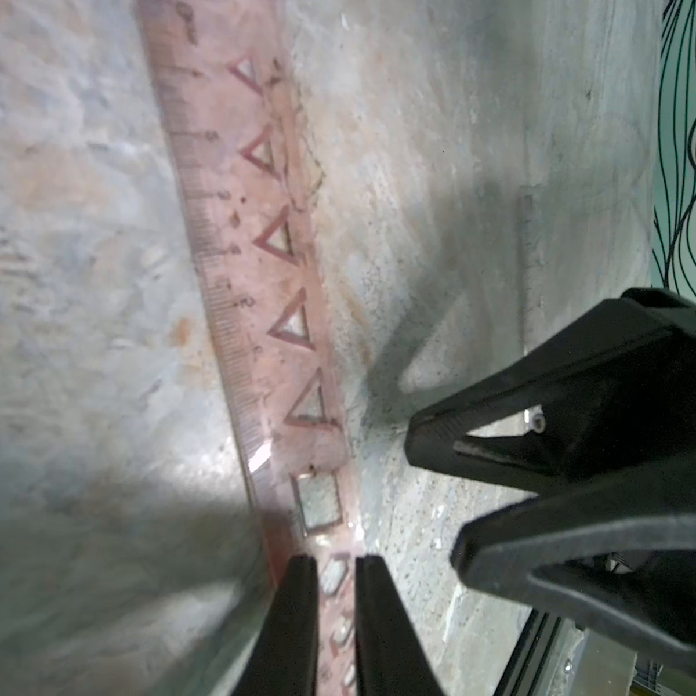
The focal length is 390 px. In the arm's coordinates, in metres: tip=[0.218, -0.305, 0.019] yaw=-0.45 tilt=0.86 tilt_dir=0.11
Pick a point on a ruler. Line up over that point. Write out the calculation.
Ruler: pixel (217, 54)
Where the gripper would land: (305, 556)
Gap right in the picture ≈ -0.025 m
Gap up in the picture ≈ 0.107 m
Picture right, in the arm's axes = (cos(yaw), sin(yaw)) = (cos(-0.45), sin(-0.45)) = (0.900, -0.435)
Picture up, in the arm's axes = (-sin(yaw), cos(yaw)) = (0.435, 0.900)
Move = gap right * picture right + gap up * picture up = -0.025 * (0.900, -0.435) + 0.107 * (0.435, 0.900) = (0.024, 0.107) m
New position = tip + move = (0.218, -0.305) + (0.024, 0.107) = (0.242, -0.198) m
Length of the move = sqrt(0.024^2 + 0.107^2) = 0.110 m
Lined up before the move (within 0.02 m)? 0.110 >= 0.02, so no
